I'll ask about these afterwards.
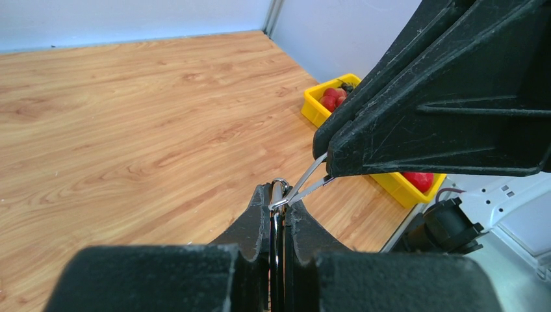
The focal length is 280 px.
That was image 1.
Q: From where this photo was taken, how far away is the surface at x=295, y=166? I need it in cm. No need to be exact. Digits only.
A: 59
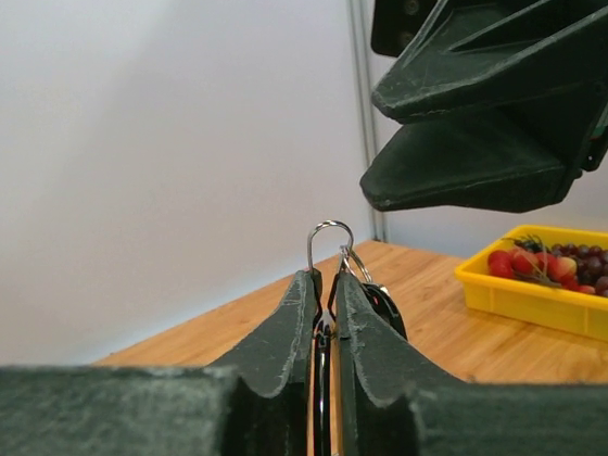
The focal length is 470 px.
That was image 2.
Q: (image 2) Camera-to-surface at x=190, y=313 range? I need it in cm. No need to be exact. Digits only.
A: 83
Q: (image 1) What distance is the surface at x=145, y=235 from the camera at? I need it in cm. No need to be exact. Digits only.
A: 40
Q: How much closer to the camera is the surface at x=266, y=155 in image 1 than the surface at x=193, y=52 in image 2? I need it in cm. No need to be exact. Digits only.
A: 20
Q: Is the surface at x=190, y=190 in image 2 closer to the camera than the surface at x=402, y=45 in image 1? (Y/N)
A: N
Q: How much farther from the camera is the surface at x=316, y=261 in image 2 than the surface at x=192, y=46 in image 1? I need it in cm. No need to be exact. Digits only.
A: 26
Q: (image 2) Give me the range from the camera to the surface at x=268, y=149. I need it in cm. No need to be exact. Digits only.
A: 89
